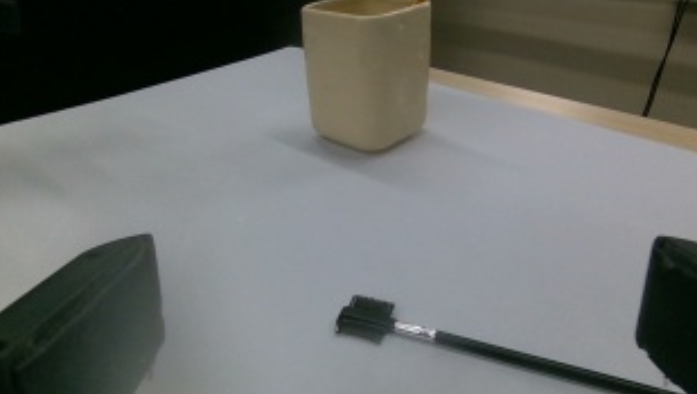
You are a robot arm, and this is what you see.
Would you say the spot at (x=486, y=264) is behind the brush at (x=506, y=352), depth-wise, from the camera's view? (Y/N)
Y
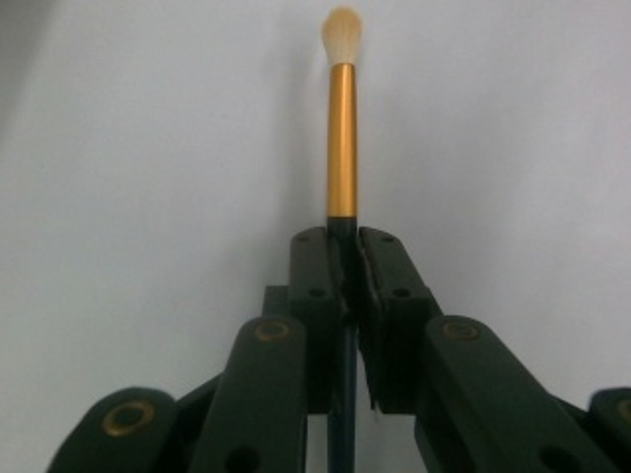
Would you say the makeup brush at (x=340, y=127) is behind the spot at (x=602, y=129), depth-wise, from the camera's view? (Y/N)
N
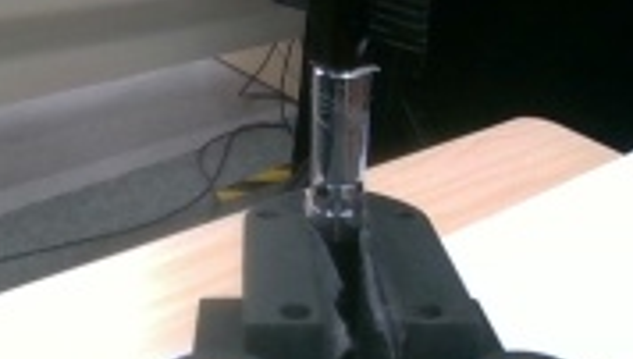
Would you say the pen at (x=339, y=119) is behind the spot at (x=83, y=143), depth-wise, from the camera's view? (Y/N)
N
